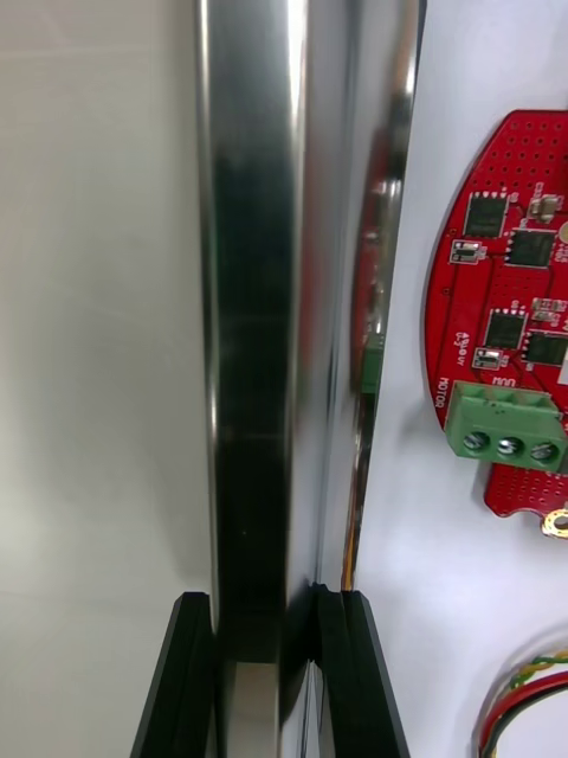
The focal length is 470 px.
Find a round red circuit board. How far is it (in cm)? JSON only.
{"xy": [509, 308], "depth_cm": 7.9}
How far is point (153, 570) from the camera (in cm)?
11.1
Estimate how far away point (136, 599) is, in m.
0.12
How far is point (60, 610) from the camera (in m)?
0.12
